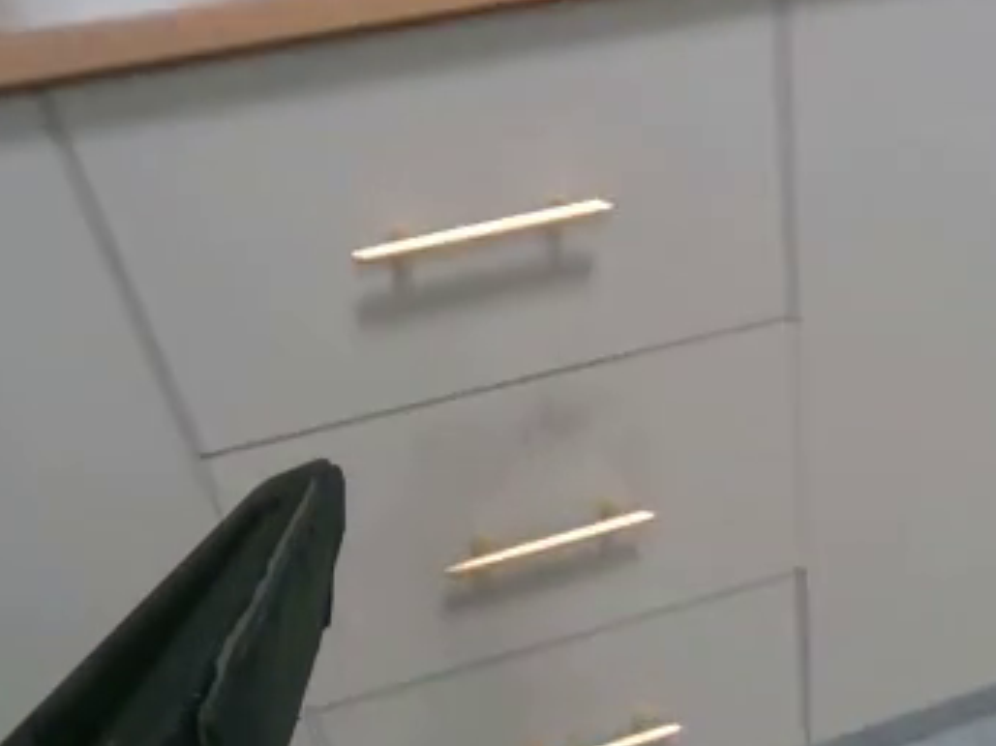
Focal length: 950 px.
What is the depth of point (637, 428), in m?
0.696
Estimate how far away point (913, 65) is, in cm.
61.8
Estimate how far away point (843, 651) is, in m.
0.900
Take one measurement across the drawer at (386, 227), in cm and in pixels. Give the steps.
Physical size ≈ 40.1 cm
Edges: (128, 270), (776, 163)
Size in the image = √((776 - 128)² + (270 - 163)²) = 657 px
